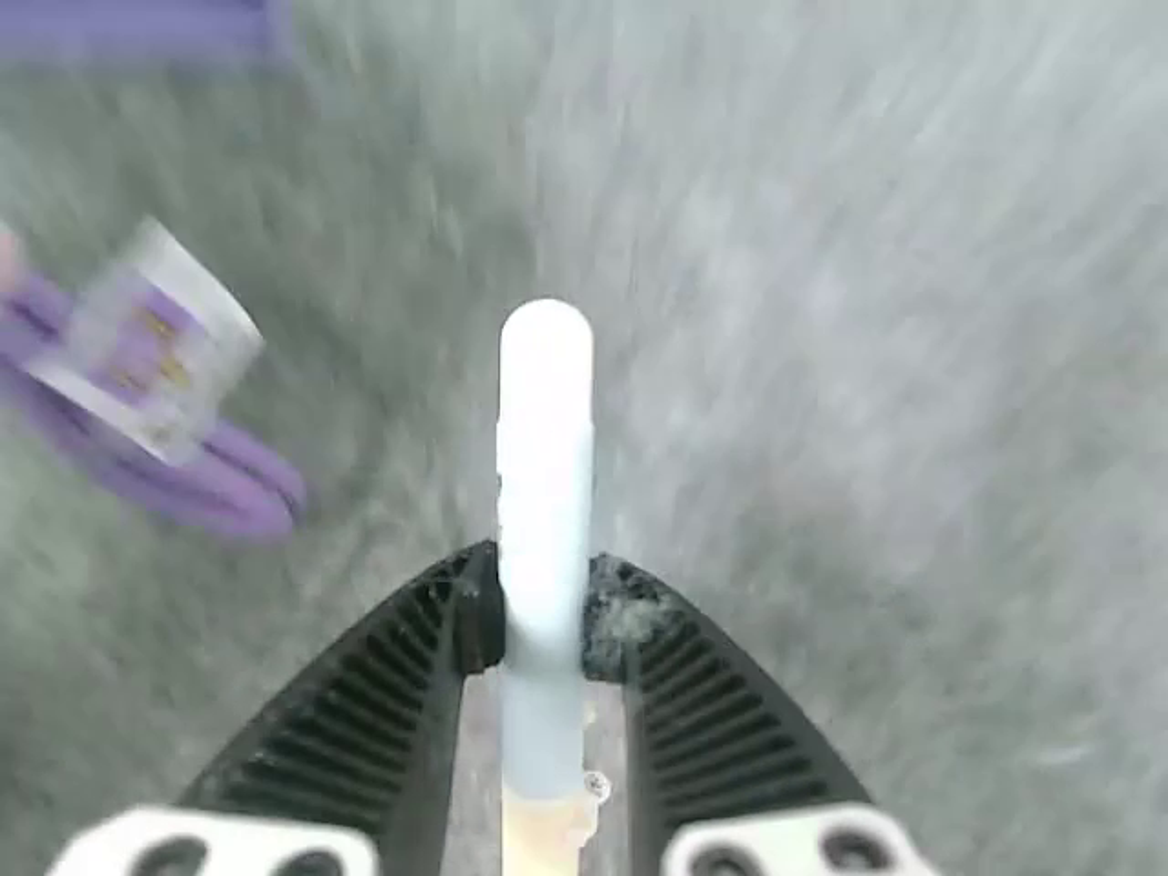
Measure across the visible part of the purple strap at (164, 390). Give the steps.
Actual size ≈ 8.2 cm
Endpoints: (59, 289), (296, 516)
Size in the image = √((296 - 59)² + (516 - 289)²) = 328 px
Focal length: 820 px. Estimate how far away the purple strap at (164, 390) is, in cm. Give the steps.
Distance = focal length × actual size / size in the image = 820 × 8.2 / 328 = 20.5 cm
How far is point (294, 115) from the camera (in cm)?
21.3
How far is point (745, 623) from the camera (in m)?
0.208
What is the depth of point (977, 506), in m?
0.216
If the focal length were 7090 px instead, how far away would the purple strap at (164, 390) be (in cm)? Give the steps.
Distance = focal length × actual size / size in the image = 7090 × 8.2 / 328 = 177.2 cm
